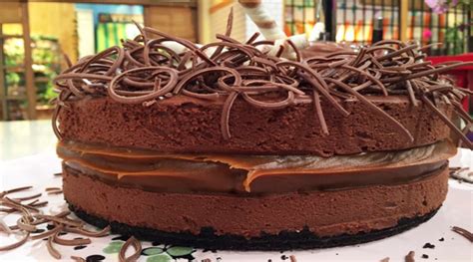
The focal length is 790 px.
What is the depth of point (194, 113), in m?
0.467
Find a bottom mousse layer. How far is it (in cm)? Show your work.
Pixel: (257, 213)
Edge pixels: (72, 207), (434, 210)
Apparent size = √((434 - 72)² + (210 - 207)²) = 362 px
Physical size ≈ 22.4 cm
Depth = focal length · physical size / apparent size = 790 · 22.4 / 362 = 48.9 cm
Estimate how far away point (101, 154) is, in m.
0.506
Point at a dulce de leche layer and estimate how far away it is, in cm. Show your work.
Pixel: (251, 168)
Edge pixels: (66, 165), (443, 165)
Apparent size = 443 - 66 = 377 px
Physical size ≈ 22.9 cm
Depth = focal length · physical size / apparent size = 790 · 22.9 / 377 = 48.0 cm
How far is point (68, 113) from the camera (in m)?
0.544
